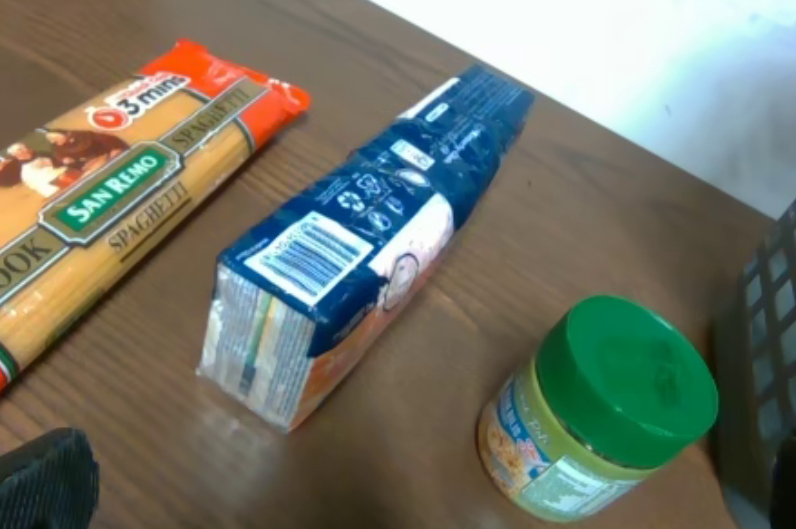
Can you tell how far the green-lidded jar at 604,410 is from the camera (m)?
0.211 m.
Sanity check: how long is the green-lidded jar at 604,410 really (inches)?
3.9 in.
